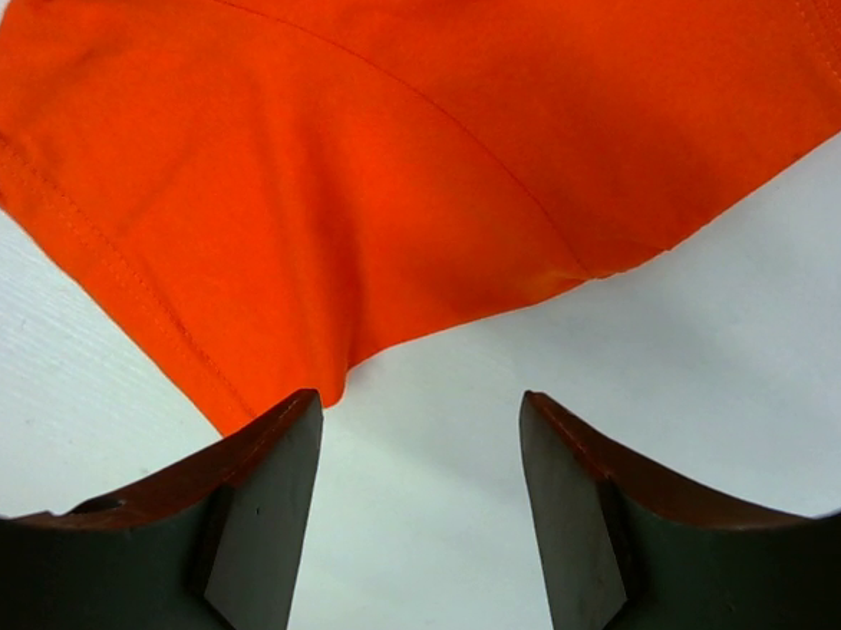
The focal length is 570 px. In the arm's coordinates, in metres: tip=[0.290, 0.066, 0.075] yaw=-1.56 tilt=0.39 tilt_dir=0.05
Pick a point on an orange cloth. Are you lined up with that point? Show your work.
Orange cloth: pixel (294, 177)
Going straight down, the gripper lands at: (423, 299)
Gap right in the image ≈ -0.043 m
Gap up in the image ≈ 0.044 m
Image right, in the arm's axes = (cos(yaw), sin(yaw)) = (cos(-1.56), sin(-1.56)) = (0.011, -1.000)
Image up, in the arm's axes = (-sin(yaw), cos(yaw)) = (1.000, 0.011)
Move = gap right × image right + gap up × image up = -0.043 × (0.011, -1.000) + 0.044 × (1.000, 0.011) = (0.044, 0.043) m
Goal = tip + move = (0.290, 0.066) + (0.044, 0.043) = (0.334, 0.109) m
Distance to move = √(0.044² + 0.043²) = 0.062 m
Lined up (within 0.02 m)? 0.062 ≥ 0.02, so no
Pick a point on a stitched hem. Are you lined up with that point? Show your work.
Stitched hem: pixel (36, 201)
Going straight down, the gripper lands at: (423, 299)
Gap right in the image ≈ -0.136 m
Gap up in the image ≈ 0.036 m
Image right, in the arm's axes = (cos(yaw), sin(yaw)) = (cos(-1.56), sin(-1.56)) = (0.011, -1.000)
Image up, in the arm's axes = (-sin(yaw), cos(yaw)) = (1.000, 0.011)
Move = gap right × image right + gap up × image up = -0.136 × (0.011, -1.000) + 0.036 × (1.000, 0.011) = (0.035, 0.136) m
Goal = tip + move = (0.290, 0.066) + (0.035, 0.136) = (0.325, 0.202) m
Distance to move = √(0.035² + 0.136²) = 0.140 m
Lined up (within 0.02 m)? 0.140 ≥ 0.02, so no
